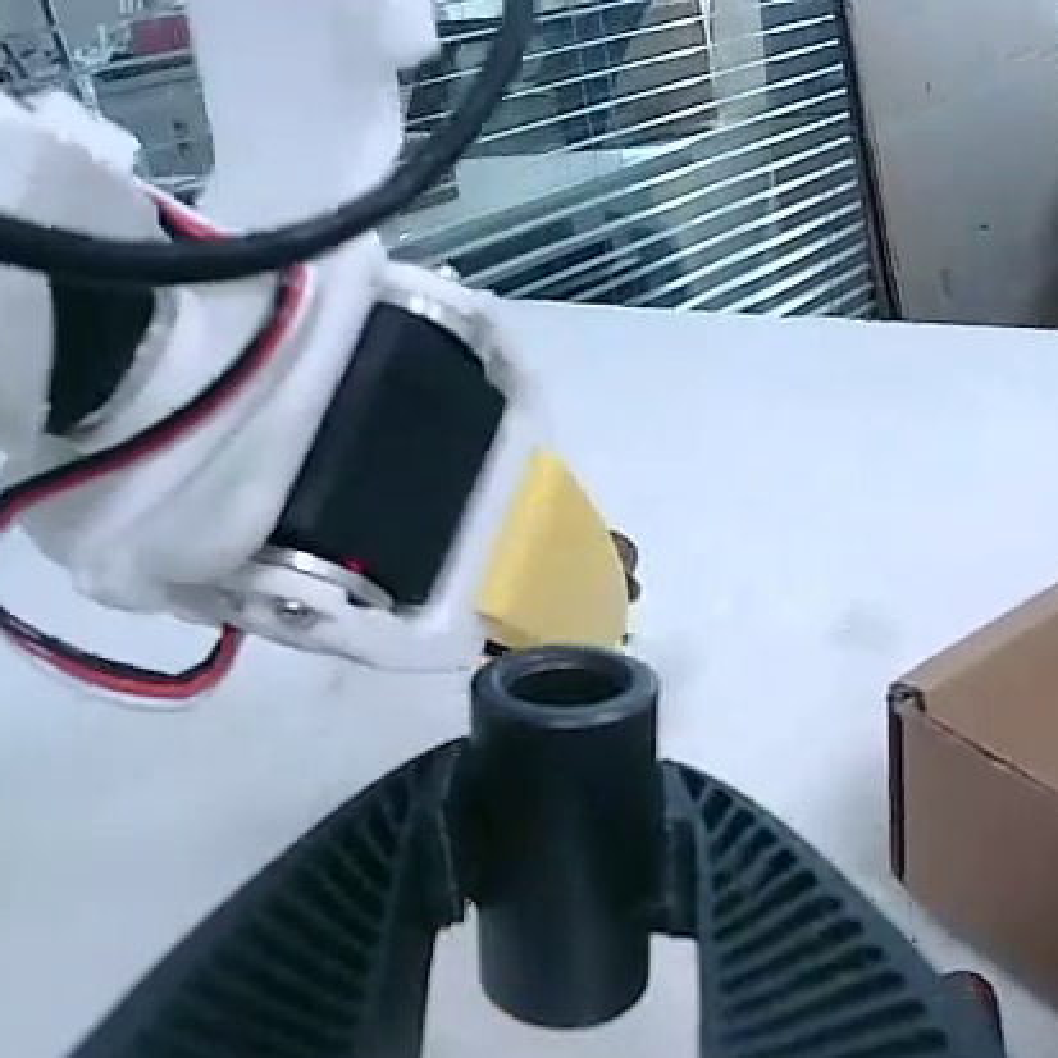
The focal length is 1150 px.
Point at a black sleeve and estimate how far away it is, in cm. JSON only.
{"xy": [562, 859], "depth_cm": 12.2}
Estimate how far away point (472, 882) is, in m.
0.13
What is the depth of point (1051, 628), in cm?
20.9
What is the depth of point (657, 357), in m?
0.50
